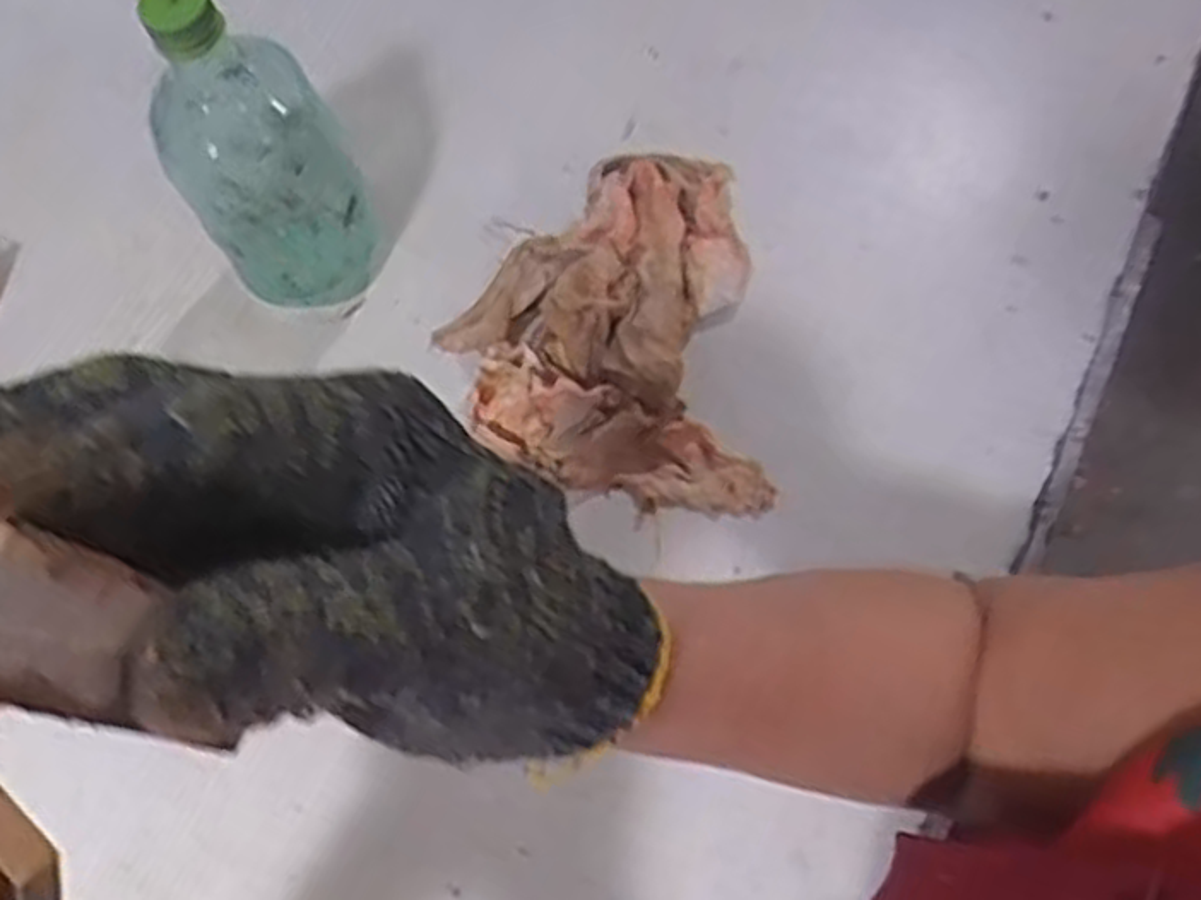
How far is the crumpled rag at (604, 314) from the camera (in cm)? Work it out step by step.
Edges: (639, 154), (642, 516)
Physical span ~ 19.5 cm
Apparent span = sqrt((642 - 639)**2 + (516 - 154)**2) = 362 px
Focal length ~ 1120 px
Depth = focal length * physical span / apparent span = 1120 * 19.5 / 362 = 60.3 cm
